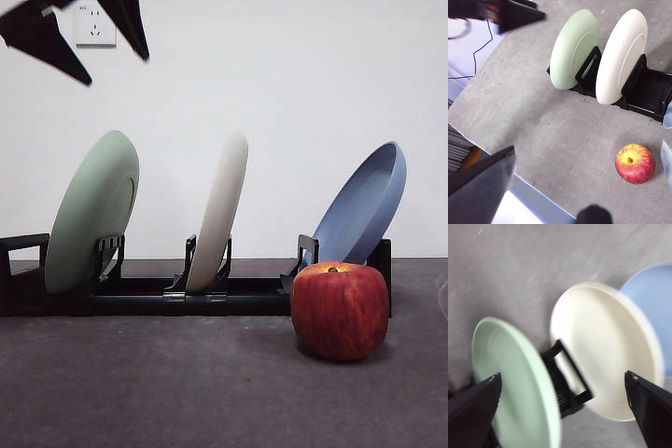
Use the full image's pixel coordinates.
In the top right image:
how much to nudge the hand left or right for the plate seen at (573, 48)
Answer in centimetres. left 3.6
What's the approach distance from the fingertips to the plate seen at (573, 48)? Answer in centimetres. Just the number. 35.1
